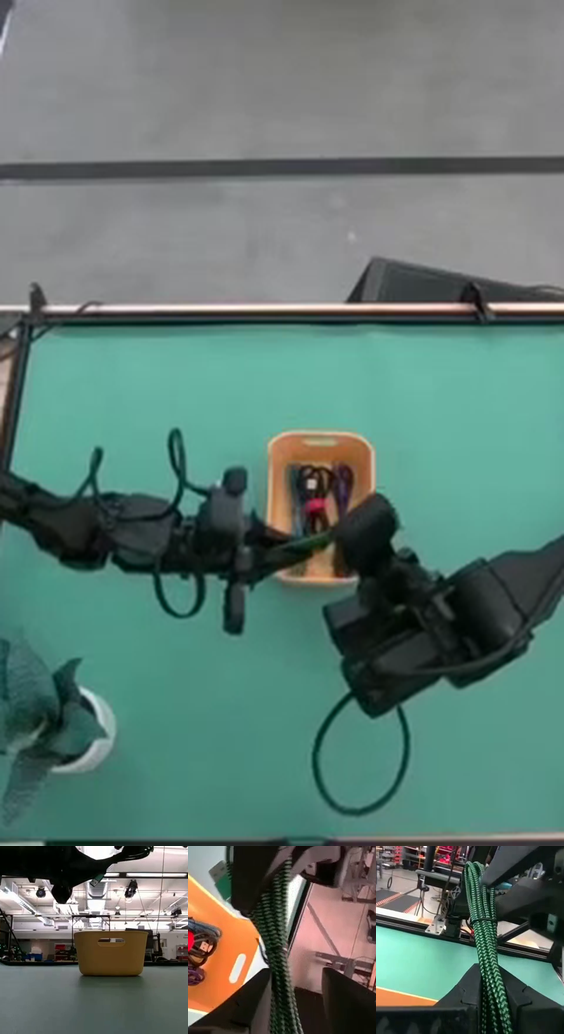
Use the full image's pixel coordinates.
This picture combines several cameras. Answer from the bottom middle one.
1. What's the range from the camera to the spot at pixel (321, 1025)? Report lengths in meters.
Around 2.349 m.
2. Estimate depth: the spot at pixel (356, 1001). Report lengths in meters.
Around 0.071 m.
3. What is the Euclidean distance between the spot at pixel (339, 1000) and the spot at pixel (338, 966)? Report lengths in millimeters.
Around 3345 mm.
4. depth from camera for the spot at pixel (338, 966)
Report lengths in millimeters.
Around 3314 mm.
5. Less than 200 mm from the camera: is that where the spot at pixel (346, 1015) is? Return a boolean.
True
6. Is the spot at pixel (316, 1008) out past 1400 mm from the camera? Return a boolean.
True
